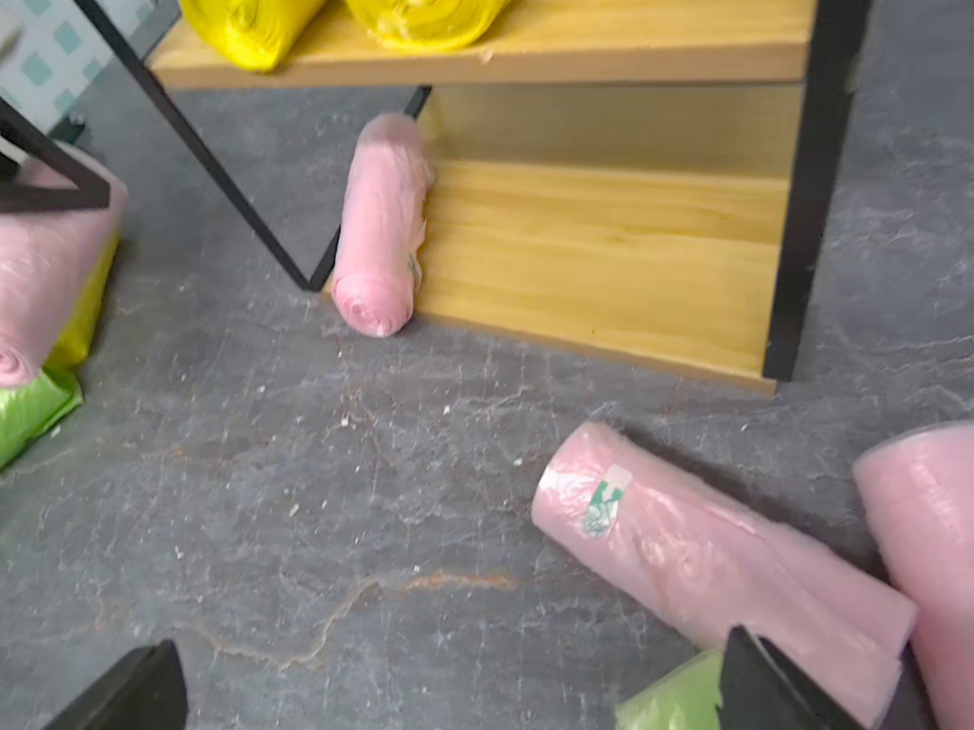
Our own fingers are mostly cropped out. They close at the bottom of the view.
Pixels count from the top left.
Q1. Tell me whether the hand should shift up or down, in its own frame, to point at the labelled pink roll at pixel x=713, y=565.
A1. down

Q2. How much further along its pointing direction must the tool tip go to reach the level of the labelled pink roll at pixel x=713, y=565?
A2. 101mm

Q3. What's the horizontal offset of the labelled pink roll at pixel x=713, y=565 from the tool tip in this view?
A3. right 97mm

